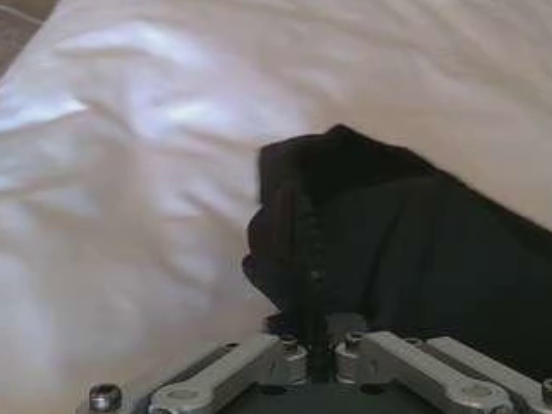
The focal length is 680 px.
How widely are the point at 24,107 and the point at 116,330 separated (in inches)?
7.97

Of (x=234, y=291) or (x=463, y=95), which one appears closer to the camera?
(x=234, y=291)

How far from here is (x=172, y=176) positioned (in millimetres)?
412

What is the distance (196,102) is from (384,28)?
0.253 m

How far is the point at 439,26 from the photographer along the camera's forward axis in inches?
26.99

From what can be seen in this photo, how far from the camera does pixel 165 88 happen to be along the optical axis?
47.7cm

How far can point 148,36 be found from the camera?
516 mm

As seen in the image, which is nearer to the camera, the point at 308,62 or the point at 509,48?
the point at 308,62

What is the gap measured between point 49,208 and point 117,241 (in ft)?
0.138

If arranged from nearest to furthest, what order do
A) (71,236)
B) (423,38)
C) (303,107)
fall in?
(71,236) → (303,107) → (423,38)

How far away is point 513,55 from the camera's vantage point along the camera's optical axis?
665 millimetres

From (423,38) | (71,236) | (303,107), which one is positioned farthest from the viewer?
(423,38)

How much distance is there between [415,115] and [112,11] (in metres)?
0.256

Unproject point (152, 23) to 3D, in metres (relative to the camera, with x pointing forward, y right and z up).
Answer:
(0.531, -0.098, 0.146)

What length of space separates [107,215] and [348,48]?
11.51 inches

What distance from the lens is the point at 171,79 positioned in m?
0.486

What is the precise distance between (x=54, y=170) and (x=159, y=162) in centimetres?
6.4

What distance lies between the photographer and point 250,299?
35.0cm

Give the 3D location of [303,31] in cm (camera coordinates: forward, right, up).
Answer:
(58.3, 2.4, 15.3)

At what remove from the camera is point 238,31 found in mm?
552

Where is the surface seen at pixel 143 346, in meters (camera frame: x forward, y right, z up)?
(0.307, -0.059, -0.062)

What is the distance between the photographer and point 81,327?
0.305 m

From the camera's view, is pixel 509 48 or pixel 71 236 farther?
pixel 509 48
